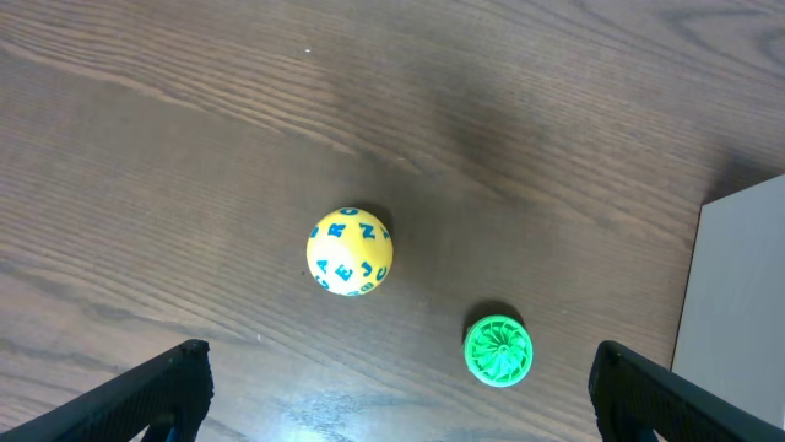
From where this photo was taken, how far away is the green ball at column 498, row 350 (centimeters)? No need to be exact. Don't use digits.
=> Thirty centimetres.
The green ball at column 498, row 350, left or right of the fingertips, and how much (centimeters)? No need to be exact. Don't use digits.
=> Eight centimetres right.
Is the yellow lettered ball at column 350, row 251 beyond where the jaws end up after a 11 centimetres advance along their pointing direction? Reply YES or NO.
=> YES.
